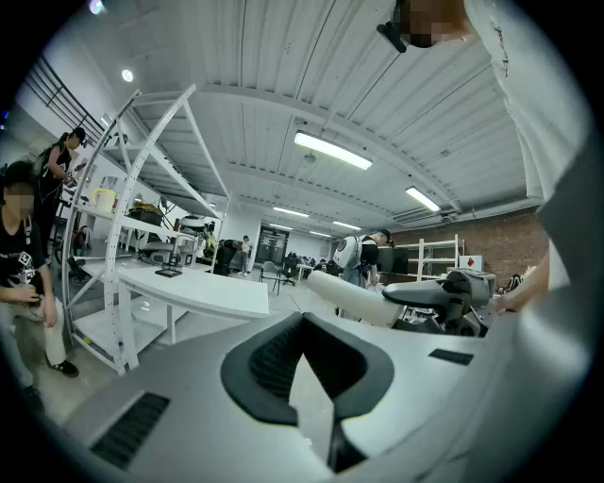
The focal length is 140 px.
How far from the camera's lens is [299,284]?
16.244ft

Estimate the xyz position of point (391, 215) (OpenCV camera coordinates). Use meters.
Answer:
(2.857, -0.746, 3.996)

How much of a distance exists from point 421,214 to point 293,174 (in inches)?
148.51

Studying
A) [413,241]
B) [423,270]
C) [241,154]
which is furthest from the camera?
[413,241]

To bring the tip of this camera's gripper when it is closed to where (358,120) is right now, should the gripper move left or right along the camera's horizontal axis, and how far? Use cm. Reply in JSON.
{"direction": "right", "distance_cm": 75.7}

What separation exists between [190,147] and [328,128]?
176.0cm

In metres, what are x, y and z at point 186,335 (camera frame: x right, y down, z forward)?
(-1.148, 0.975, 1.051)

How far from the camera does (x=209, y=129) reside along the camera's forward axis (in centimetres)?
180.9

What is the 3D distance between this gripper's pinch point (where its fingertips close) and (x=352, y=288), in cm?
12.7

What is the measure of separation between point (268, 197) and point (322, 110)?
3.398m

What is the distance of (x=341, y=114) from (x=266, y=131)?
1.178 m

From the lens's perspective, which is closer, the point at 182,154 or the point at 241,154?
the point at 182,154

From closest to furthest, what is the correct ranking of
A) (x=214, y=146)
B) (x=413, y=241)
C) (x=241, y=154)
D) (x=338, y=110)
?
1. (x=338, y=110)
2. (x=214, y=146)
3. (x=241, y=154)
4. (x=413, y=241)

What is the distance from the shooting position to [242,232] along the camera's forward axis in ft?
15.352

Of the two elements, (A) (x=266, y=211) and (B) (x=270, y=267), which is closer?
(B) (x=270, y=267)

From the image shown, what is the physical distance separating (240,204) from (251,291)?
452.7cm

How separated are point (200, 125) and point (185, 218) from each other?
5.588ft

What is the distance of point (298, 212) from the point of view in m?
4.605

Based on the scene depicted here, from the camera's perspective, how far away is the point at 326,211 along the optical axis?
486.3 cm

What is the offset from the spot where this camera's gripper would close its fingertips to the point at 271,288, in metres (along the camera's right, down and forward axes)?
(-0.810, 1.322, 3.730)

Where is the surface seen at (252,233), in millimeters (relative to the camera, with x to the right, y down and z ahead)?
(-1640, -202, 4784)

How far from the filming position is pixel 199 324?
4.355 feet

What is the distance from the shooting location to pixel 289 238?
5.025m

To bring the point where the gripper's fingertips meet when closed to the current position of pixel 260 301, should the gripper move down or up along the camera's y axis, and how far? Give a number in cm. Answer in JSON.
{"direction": "down", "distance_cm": 25.7}

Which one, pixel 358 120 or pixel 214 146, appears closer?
pixel 358 120

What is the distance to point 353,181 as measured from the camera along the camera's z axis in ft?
9.612

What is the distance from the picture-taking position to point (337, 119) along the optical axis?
1448 millimetres
